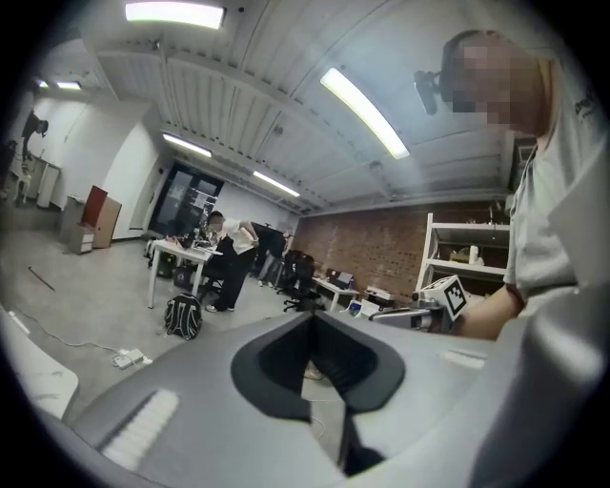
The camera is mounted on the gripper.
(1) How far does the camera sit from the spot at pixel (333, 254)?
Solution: Depth: 361.6 centimetres.
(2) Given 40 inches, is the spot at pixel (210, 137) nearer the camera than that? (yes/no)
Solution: no
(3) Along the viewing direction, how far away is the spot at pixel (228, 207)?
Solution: Looks like 415.9 centimetres.
